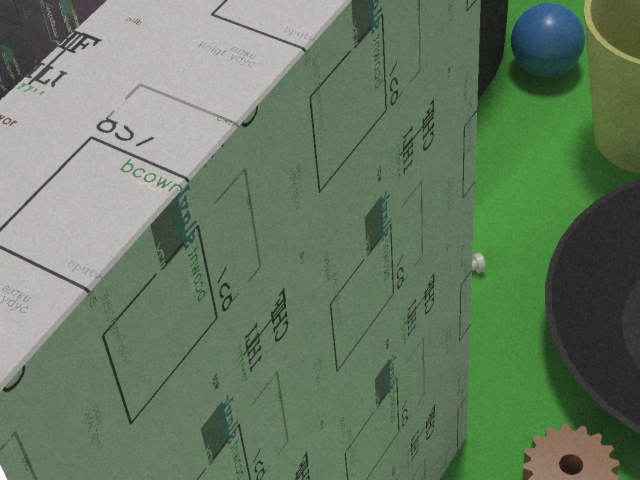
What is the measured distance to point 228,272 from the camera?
12.87 inches

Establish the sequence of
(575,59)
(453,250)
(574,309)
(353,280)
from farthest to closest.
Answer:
(575,59) > (574,309) > (453,250) > (353,280)

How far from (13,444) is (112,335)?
0.03m

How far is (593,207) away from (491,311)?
0.07m

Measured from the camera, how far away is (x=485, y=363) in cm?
61.8

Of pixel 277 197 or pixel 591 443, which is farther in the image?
pixel 591 443

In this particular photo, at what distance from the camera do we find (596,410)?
0.60 metres

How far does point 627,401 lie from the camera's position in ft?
1.91

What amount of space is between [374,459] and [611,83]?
25.2 centimetres

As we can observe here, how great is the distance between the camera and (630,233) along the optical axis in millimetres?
646

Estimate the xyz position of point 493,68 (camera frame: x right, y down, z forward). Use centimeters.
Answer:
(9.5, -9.4, 73.4)

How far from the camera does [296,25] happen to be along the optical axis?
12.74 inches

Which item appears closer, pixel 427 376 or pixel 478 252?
pixel 427 376

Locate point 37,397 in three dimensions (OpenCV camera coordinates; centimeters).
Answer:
(-5.7, 3.2, 27.3)

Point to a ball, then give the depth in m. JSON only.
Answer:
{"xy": [547, 40], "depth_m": 0.710}

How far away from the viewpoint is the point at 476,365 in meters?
0.62

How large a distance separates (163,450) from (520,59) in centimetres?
44.4

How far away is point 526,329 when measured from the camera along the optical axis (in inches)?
24.77
